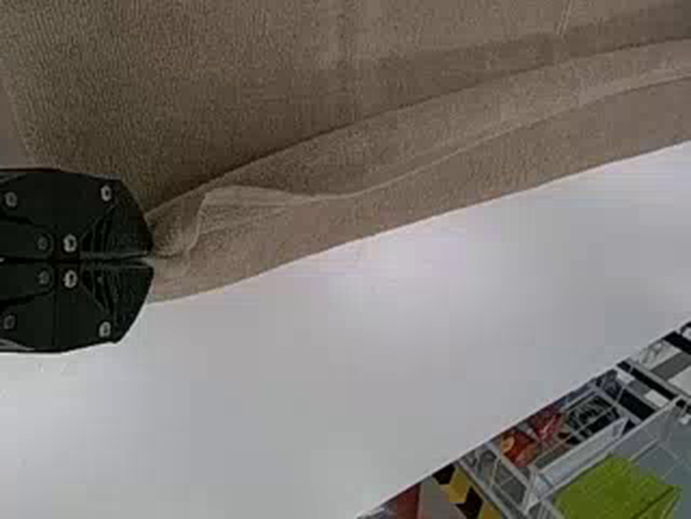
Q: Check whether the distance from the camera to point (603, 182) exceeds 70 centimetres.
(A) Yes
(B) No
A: (B)
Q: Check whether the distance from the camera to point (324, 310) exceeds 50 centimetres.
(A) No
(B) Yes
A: (A)
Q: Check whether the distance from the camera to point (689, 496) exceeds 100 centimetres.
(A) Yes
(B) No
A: (A)
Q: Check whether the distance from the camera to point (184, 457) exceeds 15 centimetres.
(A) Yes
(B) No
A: (A)
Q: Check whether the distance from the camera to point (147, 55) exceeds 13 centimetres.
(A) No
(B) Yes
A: (B)
